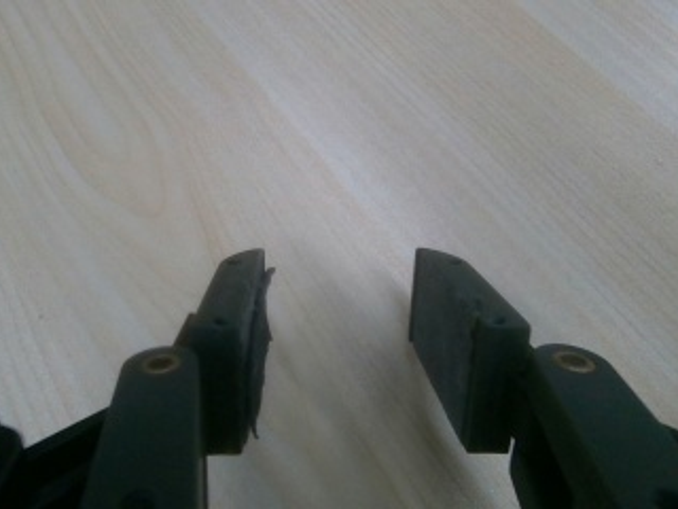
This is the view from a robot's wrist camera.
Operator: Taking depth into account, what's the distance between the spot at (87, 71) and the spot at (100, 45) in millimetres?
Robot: ~11 millimetres
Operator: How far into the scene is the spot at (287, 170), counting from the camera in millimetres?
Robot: ~134 millimetres
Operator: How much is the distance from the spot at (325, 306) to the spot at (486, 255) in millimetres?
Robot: ~45 millimetres
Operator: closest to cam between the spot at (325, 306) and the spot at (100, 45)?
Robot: the spot at (325, 306)
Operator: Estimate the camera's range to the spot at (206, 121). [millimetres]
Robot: ~140 millimetres
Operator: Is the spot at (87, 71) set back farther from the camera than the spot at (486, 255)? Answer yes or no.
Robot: yes
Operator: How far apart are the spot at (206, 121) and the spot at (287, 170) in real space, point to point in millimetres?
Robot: ~31 millimetres
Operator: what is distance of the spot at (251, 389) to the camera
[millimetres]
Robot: ~73 millimetres
